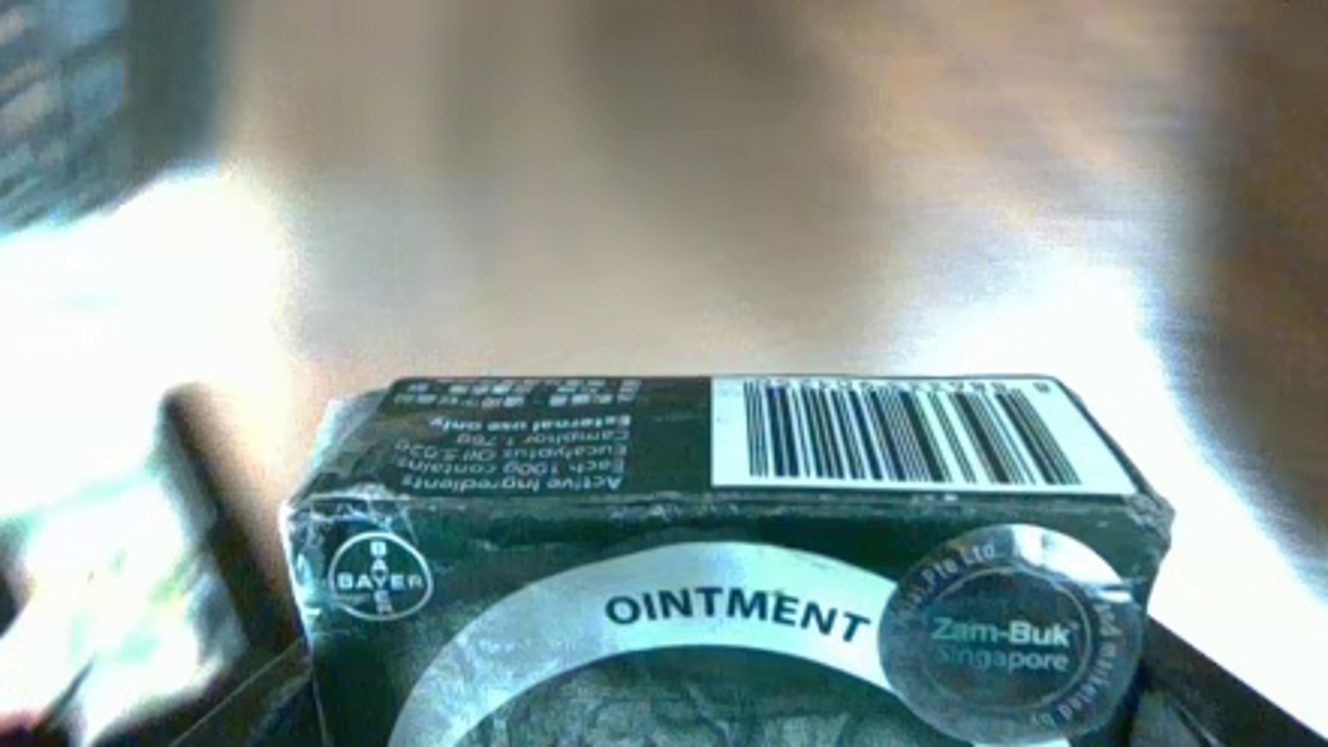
Width-wise, the round sticker @ 1010,628 comes in at 1.8 cm.
The distance from the camera to the barcode strip @ 950,432 comes out to 7.3 cm.
A string stretched from the barcode strip @ 950,432 to the dark green Zam-Buk box @ 730,612 would measure 2.1 cm.
